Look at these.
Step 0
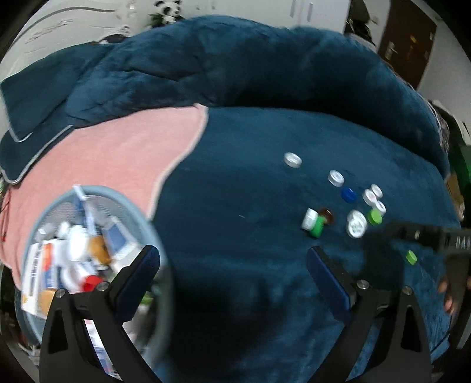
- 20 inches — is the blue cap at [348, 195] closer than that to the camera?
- Yes.
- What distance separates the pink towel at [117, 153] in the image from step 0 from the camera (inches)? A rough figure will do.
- Approximately 12 inches.
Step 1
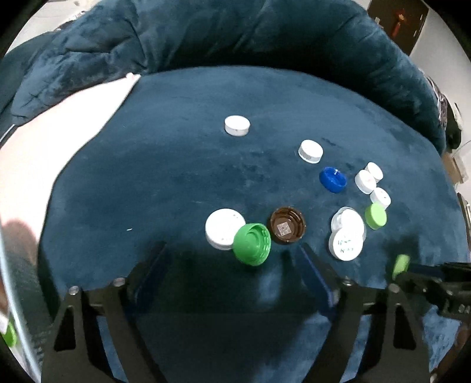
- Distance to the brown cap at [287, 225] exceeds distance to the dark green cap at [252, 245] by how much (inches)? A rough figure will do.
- Approximately 1 inch.
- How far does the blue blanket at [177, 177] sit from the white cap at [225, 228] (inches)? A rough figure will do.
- Approximately 3 inches.
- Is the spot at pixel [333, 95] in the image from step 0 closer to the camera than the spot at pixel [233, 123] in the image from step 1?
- No.
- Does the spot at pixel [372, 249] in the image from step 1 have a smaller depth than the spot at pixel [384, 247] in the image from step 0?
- Yes.
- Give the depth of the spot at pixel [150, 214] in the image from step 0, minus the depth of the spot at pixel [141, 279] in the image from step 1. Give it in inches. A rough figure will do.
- 7 inches.
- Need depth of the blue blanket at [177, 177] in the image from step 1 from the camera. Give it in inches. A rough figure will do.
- Approximately 6 inches.
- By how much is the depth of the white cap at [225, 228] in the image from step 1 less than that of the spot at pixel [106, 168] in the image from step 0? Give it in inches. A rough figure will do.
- 6 inches.
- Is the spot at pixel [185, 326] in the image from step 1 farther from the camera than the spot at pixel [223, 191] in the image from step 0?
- No.
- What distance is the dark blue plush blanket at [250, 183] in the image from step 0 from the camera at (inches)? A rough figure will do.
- Approximately 11 inches.
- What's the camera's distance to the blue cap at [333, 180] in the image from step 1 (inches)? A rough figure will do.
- Approximately 7 inches.
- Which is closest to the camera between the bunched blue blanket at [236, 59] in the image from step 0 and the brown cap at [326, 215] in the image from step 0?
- The brown cap.
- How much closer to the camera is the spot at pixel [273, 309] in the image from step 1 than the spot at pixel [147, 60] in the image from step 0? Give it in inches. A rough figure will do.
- 10 inches.
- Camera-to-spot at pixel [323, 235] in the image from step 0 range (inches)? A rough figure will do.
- Approximately 9 inches.
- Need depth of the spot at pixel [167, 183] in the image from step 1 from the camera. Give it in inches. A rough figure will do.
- Approximately 6 inches.
